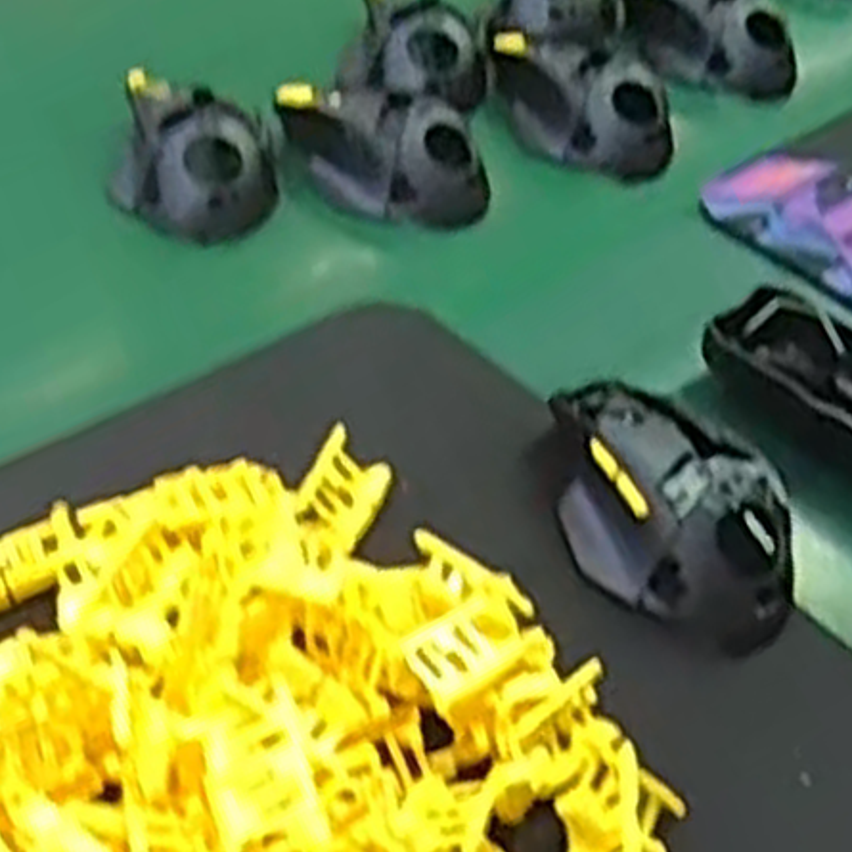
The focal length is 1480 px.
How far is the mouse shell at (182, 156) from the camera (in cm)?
66.6
